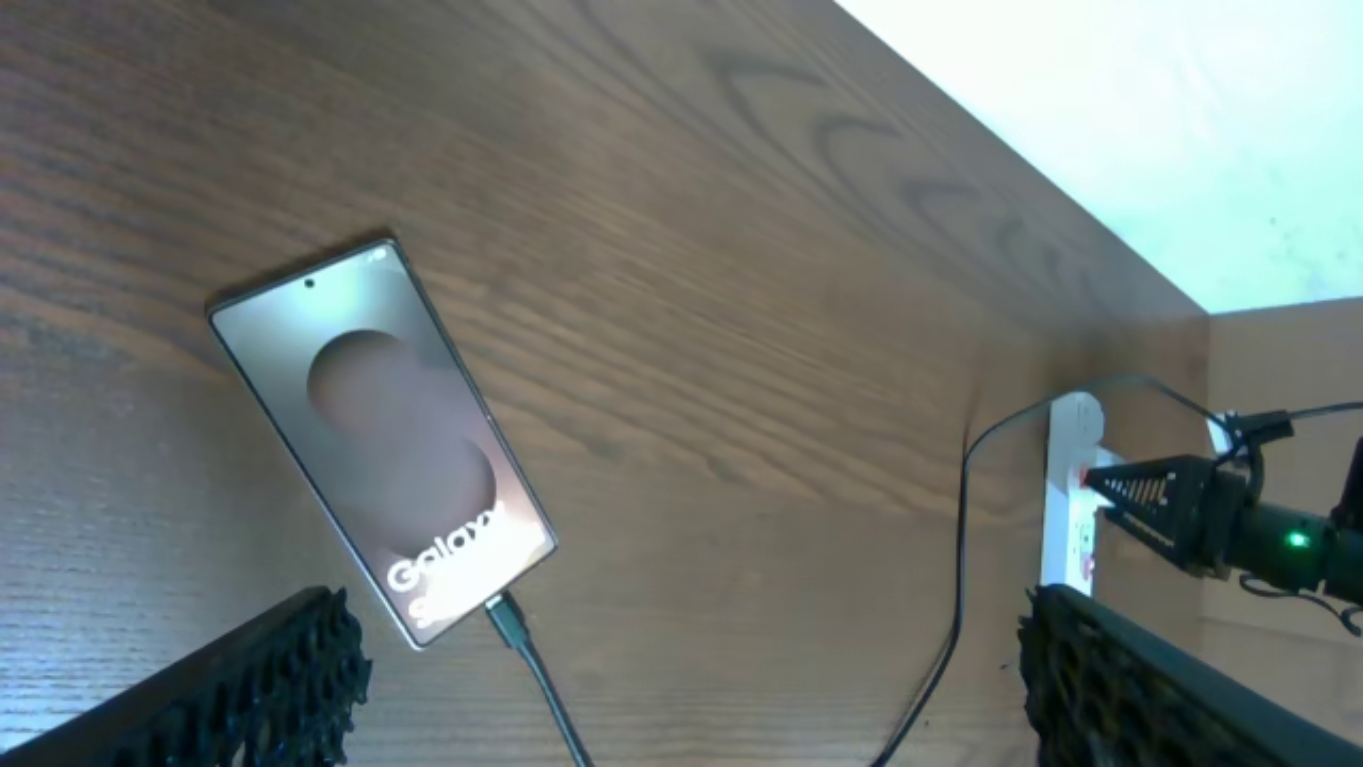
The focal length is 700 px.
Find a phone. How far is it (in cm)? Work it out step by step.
Pixel: (333, 337)
Edge pixels: (297, 274), (494, 595)
Apparent span = √((494 - 297)² + (595 - 274)²) = 377 px
Actual span ≈ 16.1 cm
Depth = focal length · actual span / apparent span = 700 · 16.1 / 377 = 29.9 cm
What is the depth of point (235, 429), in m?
0.27
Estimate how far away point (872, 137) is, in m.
0.52
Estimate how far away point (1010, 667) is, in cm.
60.0
